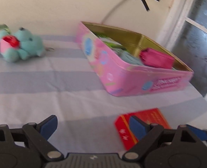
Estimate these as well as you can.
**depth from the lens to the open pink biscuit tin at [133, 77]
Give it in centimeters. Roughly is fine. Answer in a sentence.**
Relative to the camera, the open pink biscuit tin at [133, 77] sits at a depth of 23 centimeters.

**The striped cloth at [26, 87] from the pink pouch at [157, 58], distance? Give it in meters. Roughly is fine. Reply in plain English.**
Straight-line distance, the striped cloth at [26, 87] to the pink pouch at [157, 58]: 0.34 meters.

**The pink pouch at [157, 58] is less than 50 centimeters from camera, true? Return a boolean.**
true

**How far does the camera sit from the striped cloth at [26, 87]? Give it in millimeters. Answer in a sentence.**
The distance between the lens and the striped cloth at [26, 87] is 193 millimeters.

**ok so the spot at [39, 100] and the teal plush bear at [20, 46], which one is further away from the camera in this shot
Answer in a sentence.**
Given the spot at [39, 100] and the teal plush bear at [20, 46], the farther one from the lens is the teal plush bear at [20, 46].

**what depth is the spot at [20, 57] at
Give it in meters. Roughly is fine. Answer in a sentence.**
The camera sees the spot at [20, 57] at a depth of 0.23 meters.

